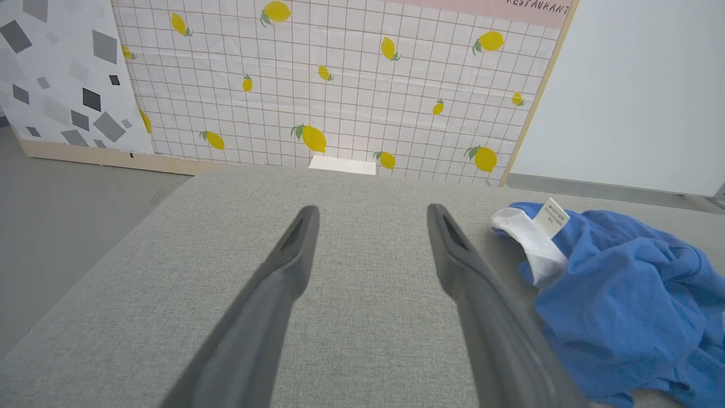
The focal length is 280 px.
Operator: What's the actual width across the small white sewn-in label? Tell me briefly.
Robot: Roughly 2.2 centimetres.
Operator: Tell me the distance from the viewpoint to the garment. Tell me briefly.
Robot: Maybe 17.8 centimetres.
Operator: What's the depth of the small white sewn-in label in this frame? Tell me briefly.
Robot: 23.0 centimetres from the camera.
Operator: Find the real distance, not the image one, between the small white sewn-in label and the garment. Tell me briefly.
Robot: roughly 7.3 centimetres
